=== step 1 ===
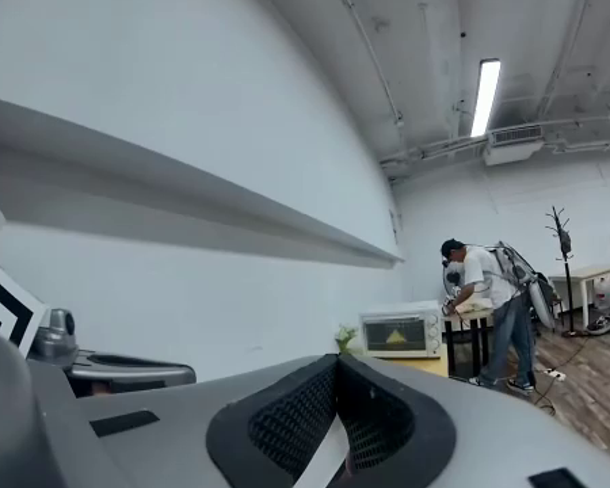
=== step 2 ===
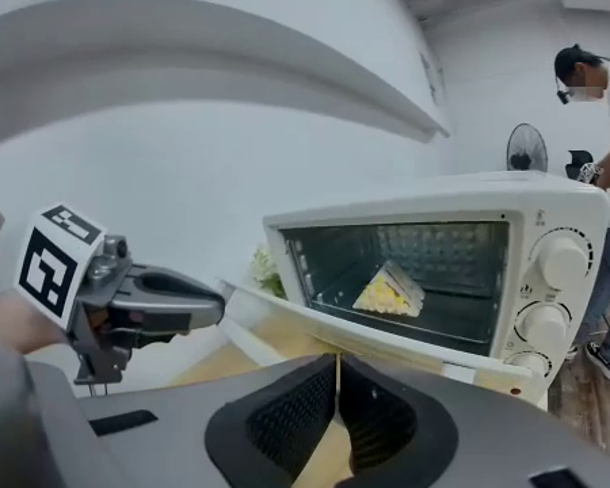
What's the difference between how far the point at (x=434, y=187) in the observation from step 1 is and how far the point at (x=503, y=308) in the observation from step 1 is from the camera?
about 220.4 cm
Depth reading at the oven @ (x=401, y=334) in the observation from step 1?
about 93.2 cm
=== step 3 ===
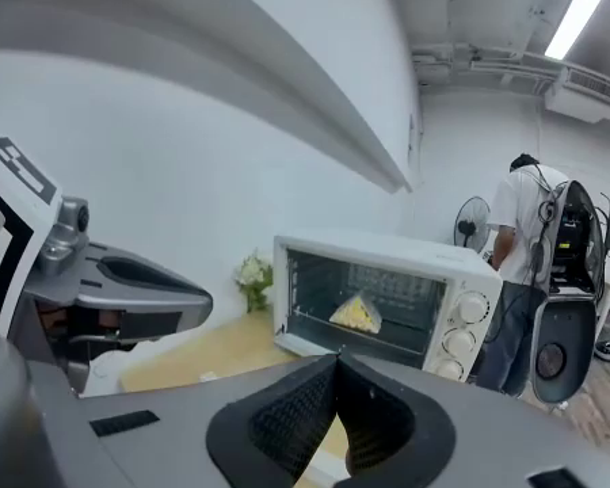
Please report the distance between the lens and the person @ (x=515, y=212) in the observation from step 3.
about 63.3 cm
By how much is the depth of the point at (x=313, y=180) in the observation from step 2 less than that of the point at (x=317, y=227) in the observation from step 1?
33.4 cm
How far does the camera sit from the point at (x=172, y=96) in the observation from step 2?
about 38.8 cm
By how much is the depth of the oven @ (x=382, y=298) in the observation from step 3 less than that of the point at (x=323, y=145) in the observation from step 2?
14.9 cm
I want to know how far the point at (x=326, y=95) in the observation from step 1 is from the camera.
about 148.3 cm
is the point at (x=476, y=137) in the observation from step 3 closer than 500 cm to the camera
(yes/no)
yes
